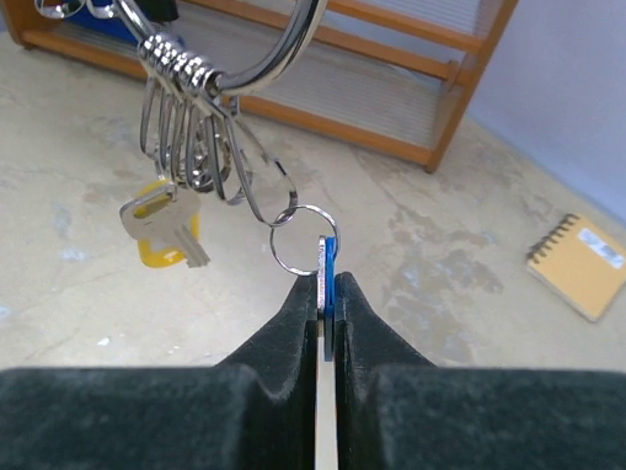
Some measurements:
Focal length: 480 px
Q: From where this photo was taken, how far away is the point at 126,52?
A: 57.2 centimeters
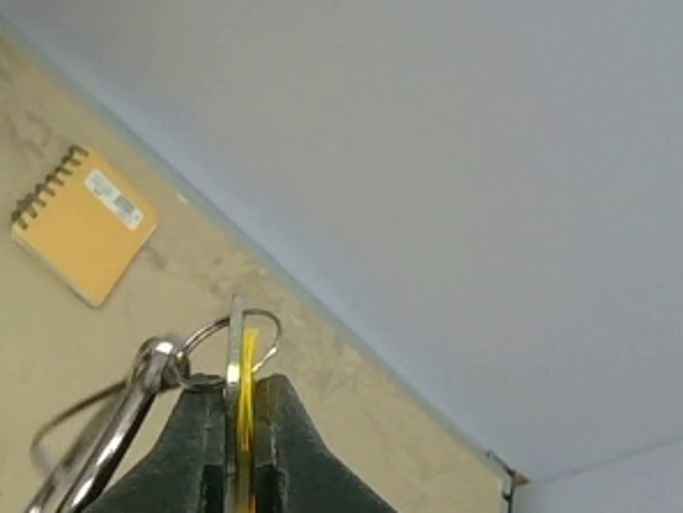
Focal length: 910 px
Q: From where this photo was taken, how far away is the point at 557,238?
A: 71.3 centimeters
